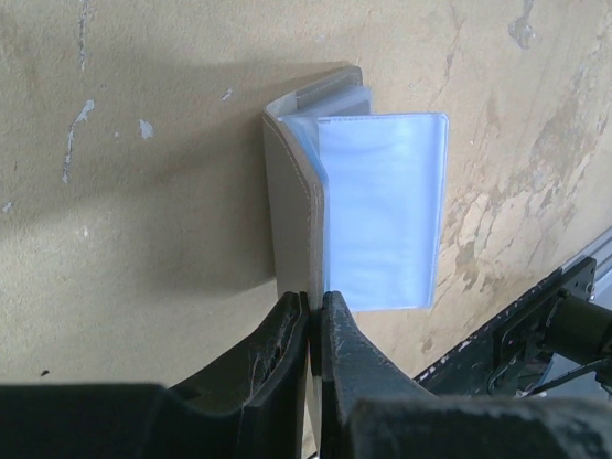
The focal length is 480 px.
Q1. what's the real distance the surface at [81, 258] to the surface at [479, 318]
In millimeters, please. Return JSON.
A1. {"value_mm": 334}

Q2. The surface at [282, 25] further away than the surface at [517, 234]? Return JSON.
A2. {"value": false}

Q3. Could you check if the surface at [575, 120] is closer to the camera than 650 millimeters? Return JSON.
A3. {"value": true}

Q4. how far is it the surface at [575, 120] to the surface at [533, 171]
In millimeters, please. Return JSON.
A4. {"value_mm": 75}

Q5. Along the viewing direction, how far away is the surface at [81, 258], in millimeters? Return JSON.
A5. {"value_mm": 184}

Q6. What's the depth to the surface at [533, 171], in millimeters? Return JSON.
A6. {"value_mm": 391}

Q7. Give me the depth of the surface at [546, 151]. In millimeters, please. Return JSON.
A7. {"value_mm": 395}

